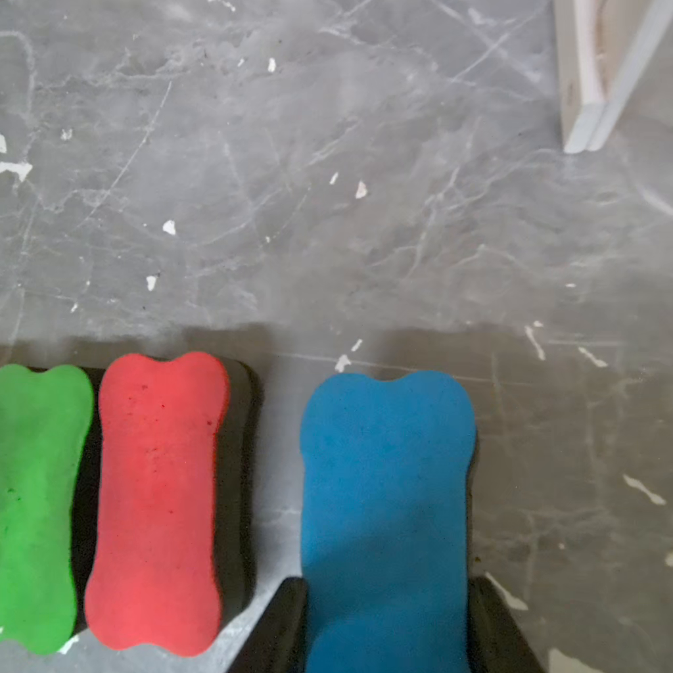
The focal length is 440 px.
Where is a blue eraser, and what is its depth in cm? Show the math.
Location: (386, 472)
Endpoints: (301, 556), (467, 555)
Apparent span = sqrt((467 - 301)^2 + (556 - 555)^2) = 166 px
True span ≈ 3.4 cm
Depth = focal length * true span / apparent span = 440 * 3.4 / 166 = 9.0 cm
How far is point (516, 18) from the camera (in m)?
0.134
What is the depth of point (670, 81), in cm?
12.4
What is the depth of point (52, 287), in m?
0.153
